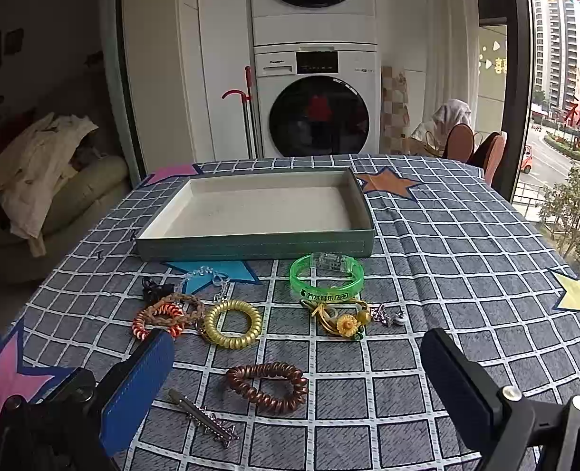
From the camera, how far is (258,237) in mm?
321

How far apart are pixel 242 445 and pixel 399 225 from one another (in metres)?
0.326

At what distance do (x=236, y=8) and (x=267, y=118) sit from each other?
610 millimetres

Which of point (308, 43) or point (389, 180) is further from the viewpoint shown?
point (308, 43)

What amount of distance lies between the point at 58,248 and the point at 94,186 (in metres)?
0.334

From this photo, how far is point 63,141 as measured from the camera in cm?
96.3

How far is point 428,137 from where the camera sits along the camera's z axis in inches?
40.30

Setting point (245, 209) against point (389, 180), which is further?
point (389, 180)

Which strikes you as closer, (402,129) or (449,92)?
(449,92)

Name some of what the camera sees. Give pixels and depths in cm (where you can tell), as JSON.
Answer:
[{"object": "yellow coil band", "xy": [233, 323]}, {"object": "flower", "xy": [344, 321], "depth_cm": 23.5}, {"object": "braided brown band", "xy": [185, 304]}]

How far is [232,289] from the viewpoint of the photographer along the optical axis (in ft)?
0.979

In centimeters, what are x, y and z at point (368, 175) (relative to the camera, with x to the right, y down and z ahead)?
(15.0, -11.6, 54.3)

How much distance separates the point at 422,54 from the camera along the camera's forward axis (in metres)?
1.251

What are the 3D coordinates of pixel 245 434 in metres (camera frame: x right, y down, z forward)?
(-0.032, 0.137, 0.167)

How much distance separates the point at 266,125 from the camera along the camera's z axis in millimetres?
1393

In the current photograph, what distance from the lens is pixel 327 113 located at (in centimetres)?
134.2

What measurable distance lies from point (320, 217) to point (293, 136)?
1.108 metres

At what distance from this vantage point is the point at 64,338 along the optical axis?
238 mm
